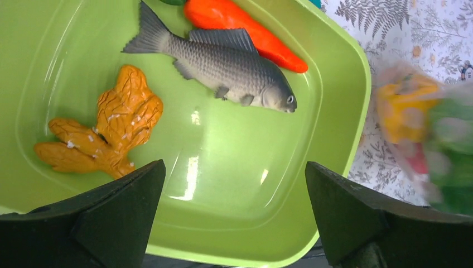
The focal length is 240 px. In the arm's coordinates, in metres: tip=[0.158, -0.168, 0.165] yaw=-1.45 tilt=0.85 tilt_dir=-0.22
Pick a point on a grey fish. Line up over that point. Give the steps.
Grey fish: pixel (219, 60)
Going straight down, the gripper lands at: (191, 141)
Gap right in the image ≈ 0.026 m
Gap up in the image ≈ 0.093 m
Image right, in the arm's axes = (cos(yaw), sin(yaw)) = (cos(-1.45), sin(-1.45)) = (0.121, -0.993)
Image up, in the arm's axes = (-sin(yaw), cos(yaw)) = (0.993, 0.121)
Move = gap right × image right + gap up × image up = 0.026 × (0.121, -0.993) + 0.093 × (0.993, 0.121) = (0.095, -0.015) m
New position = tip + move = (0.158, -0.168) + (0.095, -0.015) = (0.253, -0.183) m
Length of the move = √(0.095² + (-0.015)²) = 0.096 m
Lined up before the move (within 0.02 m)? 0.096 ≥ 0.02, so no
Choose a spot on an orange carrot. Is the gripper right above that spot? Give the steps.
Orange carrot: pixel (212, 14)
Going straight down, the gripper lands at: (191, 141)
Gap right in the image ≈ 0.018 m
Gap up in the image ≈ 0.138 m
Image right, in the arm's axes = (cos(yaw), sin(yaw)) = (cos(-1.45), sin(-1.45)) = (0.121, -0.993)
Image up, in the arm's axes = (-sin(yaw), cos(yaw)) = (0.993, 0.121)
Move = gap right × image right + gap up × image up = 0.018 × (0.121, -0.993) + 0.138 × (0.993, 0.121) = (0.139, -0.001) m
New position = tip + move = (0.158, -0.168) + (0.139, -0.001) = (0.297, -0.169) m
Length of the move = √(0.139² + (-0.001)²) = 0.139 m
Lined up (within 0.02 m)? 0.139 ≥ 0.02, so no
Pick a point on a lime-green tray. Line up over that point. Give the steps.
Lime-green tray: pixel (235, 220)
Going straight down, the gripper lands at: (191, 141)
Gap right in the image ≈ 0.056 m
Gap up in the image ≈ -0.106 m
Image right, in the arm's axes = (cos(yaw), sin(yaw)) = (cos(-1.45), sin(-1.45)) = (0.121, -0.993)
Image up, in the arm's axes = (-sin(yaw), cos(yaw)) = (0.993, 0.121)
Move = gap right × image right + gap up × image up = 0.056 × (0.121, -0.993) + (-0.106) × (0.993, 0.121) = (-0.098, -0.068) m
New position = tip + move = (0.158, -0.168) + (-0.098, -0.068) = (0.060, -0.236) m
Length of the move = √((-0.098)² + (-0.068)²) = 0.119 m
Lined up before the move (within 0.02 m)? 0.119 ≥ 0.02, so no
